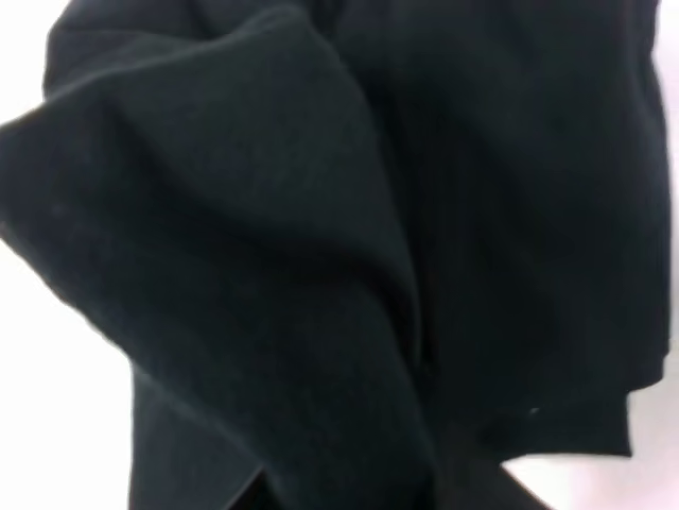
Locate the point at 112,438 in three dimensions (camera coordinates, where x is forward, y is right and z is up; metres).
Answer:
(0.256, -0.088, -0.073)

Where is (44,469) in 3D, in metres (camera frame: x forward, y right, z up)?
(0.254, -0.115, -0.085)

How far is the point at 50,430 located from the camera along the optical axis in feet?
0.82

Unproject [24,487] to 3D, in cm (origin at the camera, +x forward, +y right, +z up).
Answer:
(25.4, -12.2, -9.2)

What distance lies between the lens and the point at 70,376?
0.25m

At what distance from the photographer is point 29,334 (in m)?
0.24

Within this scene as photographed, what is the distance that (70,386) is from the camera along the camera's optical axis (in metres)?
0.25

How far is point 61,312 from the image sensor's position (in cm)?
24.1

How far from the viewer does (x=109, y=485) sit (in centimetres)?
26.0

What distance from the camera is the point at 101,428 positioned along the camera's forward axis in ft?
0.83

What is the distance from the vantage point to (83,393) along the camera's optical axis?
0.25 meters

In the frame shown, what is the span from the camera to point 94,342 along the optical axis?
0.808 feet

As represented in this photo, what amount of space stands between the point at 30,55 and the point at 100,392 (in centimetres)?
12.4
